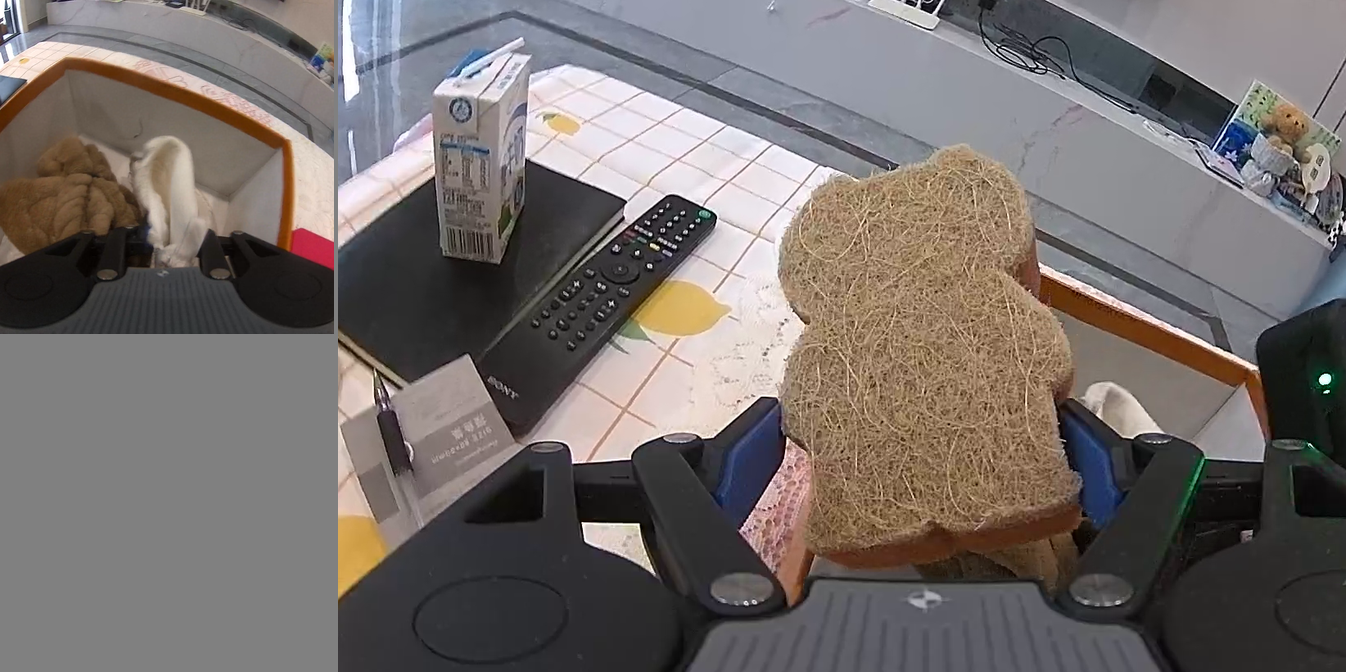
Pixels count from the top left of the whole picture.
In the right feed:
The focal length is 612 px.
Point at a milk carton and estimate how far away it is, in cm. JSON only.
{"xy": [483, 160], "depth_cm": 25.7}
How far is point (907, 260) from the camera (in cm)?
14.5
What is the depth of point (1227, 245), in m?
1.69
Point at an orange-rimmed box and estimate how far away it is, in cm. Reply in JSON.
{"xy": [1150, 324], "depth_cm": 31.1}
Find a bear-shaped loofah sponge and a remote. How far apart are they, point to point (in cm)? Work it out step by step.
Bear-shaped loofah sponge: at (921, 324), depth ≈ 13.4 cm
Remote: at (601, 291), depth ≈ 32.0 cm
Difference across the image ≈ 18.6 cm
Depth difference = 32.0 - 13.4 = 18.6 cm
Total distance = √(difference across the image² + depth difference²) = √(18.6² + 18.6²) = 26.3 cm
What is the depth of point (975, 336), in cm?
13.1
